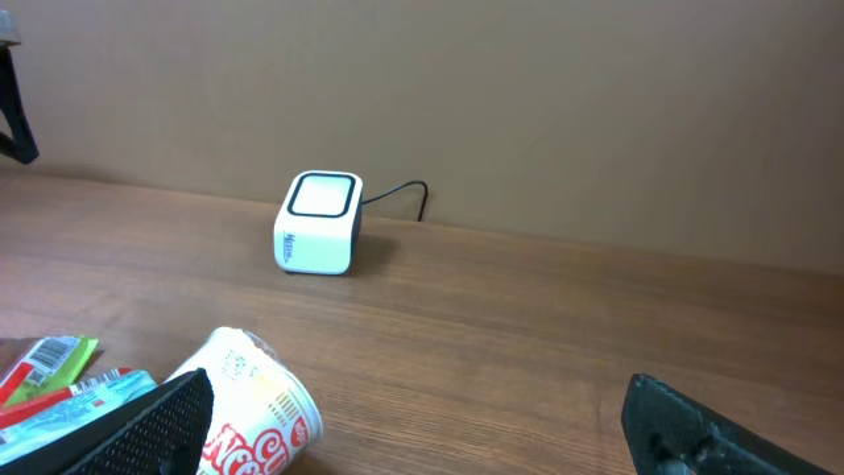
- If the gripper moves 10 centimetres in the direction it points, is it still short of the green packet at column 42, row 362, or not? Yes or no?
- Yes.
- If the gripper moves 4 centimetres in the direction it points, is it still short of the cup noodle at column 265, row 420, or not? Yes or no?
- Yes.
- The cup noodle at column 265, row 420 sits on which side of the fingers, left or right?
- From what I can see, left.
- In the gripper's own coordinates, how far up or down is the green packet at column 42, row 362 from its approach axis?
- Move the gripper 15.0 centimetres down.
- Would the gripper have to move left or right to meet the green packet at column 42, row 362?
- Left, that's it.
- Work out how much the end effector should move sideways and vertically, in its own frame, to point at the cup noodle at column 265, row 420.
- It's 8.1 centimetres left and 11.1 centimetres down in the gripper's frame.
